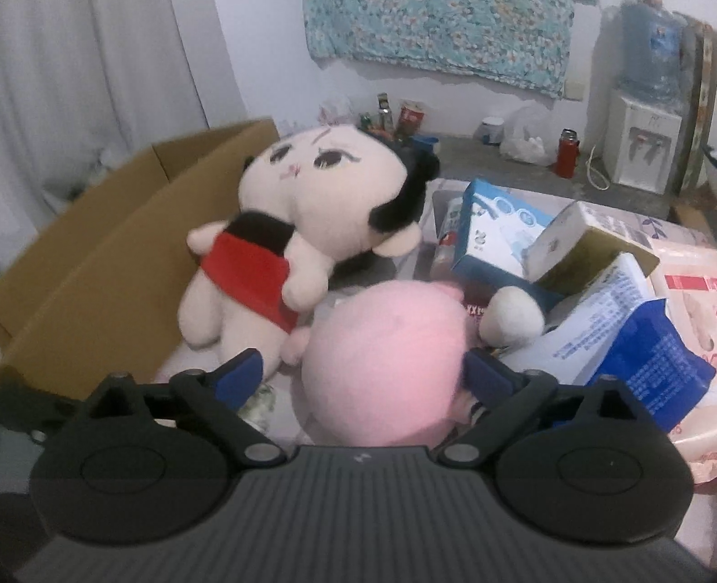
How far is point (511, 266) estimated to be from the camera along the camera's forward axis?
6.57 inches

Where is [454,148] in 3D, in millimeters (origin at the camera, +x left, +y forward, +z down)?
(-468, 1483, -691)

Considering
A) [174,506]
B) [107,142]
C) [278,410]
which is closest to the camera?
[174,506]

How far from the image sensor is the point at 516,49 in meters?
0.994

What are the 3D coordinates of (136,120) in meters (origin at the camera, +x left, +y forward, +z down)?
(0.973, 1.083, -0.727)

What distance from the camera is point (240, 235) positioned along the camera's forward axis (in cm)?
21.3

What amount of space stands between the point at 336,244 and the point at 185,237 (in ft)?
0.490

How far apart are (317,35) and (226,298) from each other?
1645 millimetres

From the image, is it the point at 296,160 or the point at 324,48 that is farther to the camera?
the point at 324,48

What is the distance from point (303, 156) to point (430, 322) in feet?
0.491

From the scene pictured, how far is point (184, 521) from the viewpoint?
0.124 ft

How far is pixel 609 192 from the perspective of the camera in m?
1.086

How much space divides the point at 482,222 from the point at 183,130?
158.3 cm

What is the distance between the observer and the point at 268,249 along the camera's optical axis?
20.4cm

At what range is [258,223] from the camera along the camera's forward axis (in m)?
0.211

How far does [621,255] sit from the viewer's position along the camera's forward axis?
12.9cm

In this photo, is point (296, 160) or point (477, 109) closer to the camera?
point (296, 160)

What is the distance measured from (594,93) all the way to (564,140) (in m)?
0.337

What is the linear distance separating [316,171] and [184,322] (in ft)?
0.496

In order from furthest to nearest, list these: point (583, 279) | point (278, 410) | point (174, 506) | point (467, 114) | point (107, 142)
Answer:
1. point (467, 114)
2. point (107, 142)
3. point (278, 410)
4. point (583, 279)
5. point (174, 506)

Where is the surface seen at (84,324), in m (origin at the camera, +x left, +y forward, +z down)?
(0.217, 0.200, 0.030)

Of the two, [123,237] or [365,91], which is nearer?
[123,237]

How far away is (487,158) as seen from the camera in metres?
1.378
